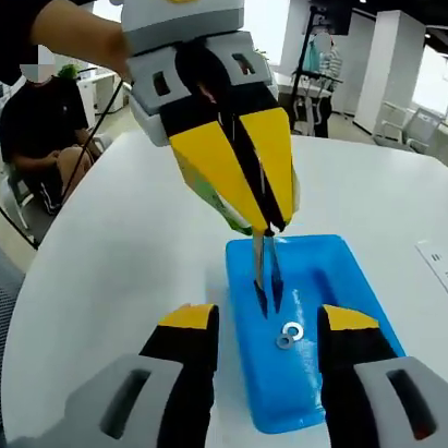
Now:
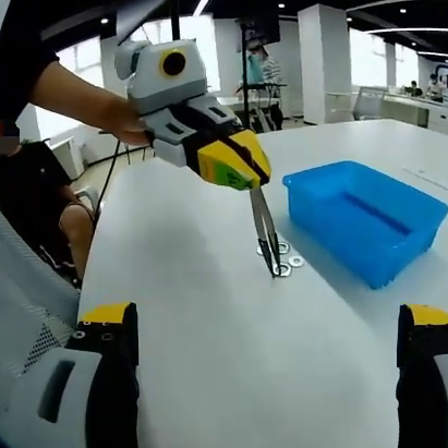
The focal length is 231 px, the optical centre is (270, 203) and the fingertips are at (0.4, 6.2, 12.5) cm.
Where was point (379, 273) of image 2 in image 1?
[276, 422]
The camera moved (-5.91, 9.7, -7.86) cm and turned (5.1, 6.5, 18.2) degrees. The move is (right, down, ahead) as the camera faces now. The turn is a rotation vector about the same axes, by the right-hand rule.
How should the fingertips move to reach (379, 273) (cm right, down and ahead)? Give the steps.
Same point in image 1: (276, 422)
Lens distortion: too large to triangulate
Depth by eye ≈ 17.0 cm
Right of the camera ≈ 9.1 cm
Down from the camera ≈ 5.7 cm
From the fingertips = (right, down, depth) − fingertips = (9.1, 5.7, 17.0) − (0.4, 6.2, 12.5) = (8.7, -0.5, 4.5) cm
Would closing now pinch that exact spot? no
